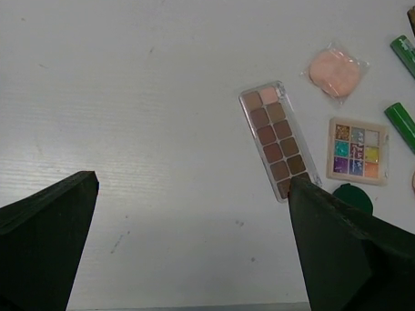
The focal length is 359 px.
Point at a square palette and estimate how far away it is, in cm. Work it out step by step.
Position in the image: (359, 151)
Opposite edges: (354, 181), (360, 122)
Apparent size = √((360 − 354)² + (181 − 122)²) = 59 px
Actual size ≈ 7.1 cm
Depth = focal length × actual size / apparent size = 359 × 7.1 / 59 = 43.2 cm
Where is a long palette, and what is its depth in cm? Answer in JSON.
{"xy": [277, 142], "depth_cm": 40.1}
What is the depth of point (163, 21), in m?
0.407
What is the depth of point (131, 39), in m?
0.397
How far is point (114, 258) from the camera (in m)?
0.355
